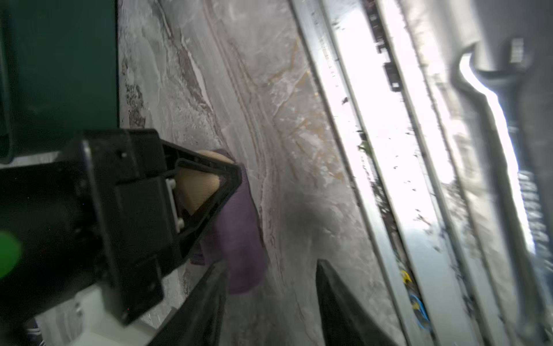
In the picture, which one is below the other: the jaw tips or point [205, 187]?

In the picture, the jaw tips are below point [205, 187].

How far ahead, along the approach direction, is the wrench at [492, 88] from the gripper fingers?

0.047 m along the approach axis.

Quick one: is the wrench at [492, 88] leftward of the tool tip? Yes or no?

No

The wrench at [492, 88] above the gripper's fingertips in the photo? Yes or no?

Yes.

